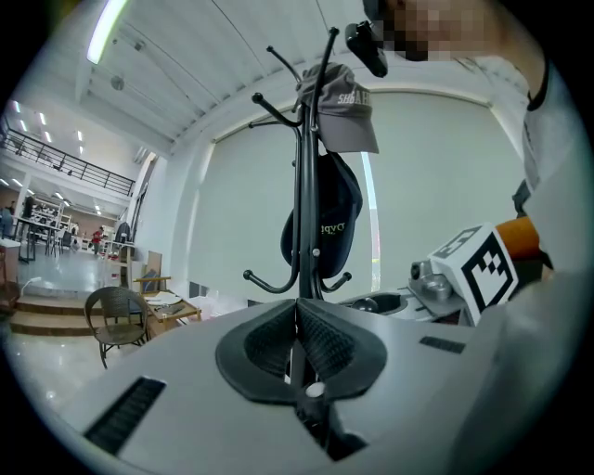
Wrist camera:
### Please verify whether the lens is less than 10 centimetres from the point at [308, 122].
nope

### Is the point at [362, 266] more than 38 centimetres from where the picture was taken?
yep

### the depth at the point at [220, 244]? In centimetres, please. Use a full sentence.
The point at [220, 244] appears at a camera distance of 115.5 centimetres.

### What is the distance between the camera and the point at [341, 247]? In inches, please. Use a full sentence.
From where the picture was taken, the point at [341, 247] is about 8.7 inches away.

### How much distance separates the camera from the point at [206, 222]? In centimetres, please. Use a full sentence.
The camera sees the point at [206, 222] at a depth of 128.8 centimetres.

